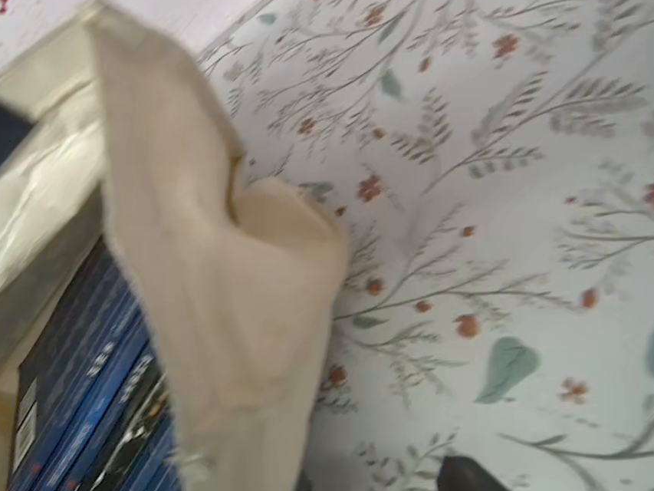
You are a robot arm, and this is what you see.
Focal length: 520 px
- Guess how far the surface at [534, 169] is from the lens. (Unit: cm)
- About 29.6 centimetres
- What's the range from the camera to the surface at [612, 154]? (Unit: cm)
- About 27.8 centimetres
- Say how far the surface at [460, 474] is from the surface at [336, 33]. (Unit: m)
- About 0.363 metres
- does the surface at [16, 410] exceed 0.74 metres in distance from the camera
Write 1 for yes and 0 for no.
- 0
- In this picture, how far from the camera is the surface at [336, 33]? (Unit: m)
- About 0.413 metres
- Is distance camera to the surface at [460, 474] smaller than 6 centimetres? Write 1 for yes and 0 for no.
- 0
